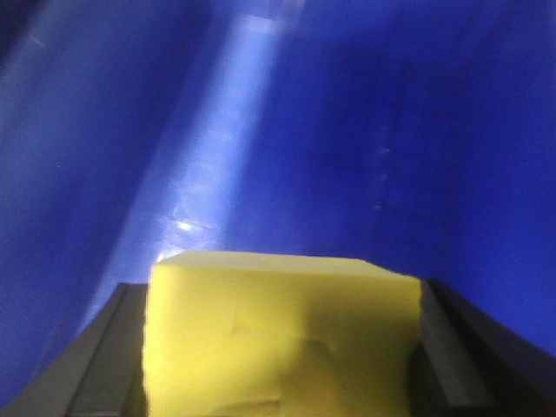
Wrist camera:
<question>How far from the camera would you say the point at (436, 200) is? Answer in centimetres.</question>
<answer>Relative to the camera, the point at (436, 200) sits at a depth of 40.2 centimetres.</answer>
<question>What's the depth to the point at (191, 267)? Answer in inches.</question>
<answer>The range from the camera to the point at (191, 267) is 3.2 inches.</answer>
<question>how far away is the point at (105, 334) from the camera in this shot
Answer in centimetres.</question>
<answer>Measured from the camera, the point at (105, 334) is 8.6 centimetres away.</answer>
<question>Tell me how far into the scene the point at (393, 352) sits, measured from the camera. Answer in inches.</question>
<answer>The camera sees the point at (393, 352) at a depth of 3.3 inches.</answer>
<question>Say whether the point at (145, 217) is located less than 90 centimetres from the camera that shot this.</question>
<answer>yep</answer>
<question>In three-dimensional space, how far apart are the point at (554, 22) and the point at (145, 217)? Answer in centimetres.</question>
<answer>In the real scene, the point at (554, 22) and the point at (145, 217) are separated by 35.3 centimetres, point to point.</answer>
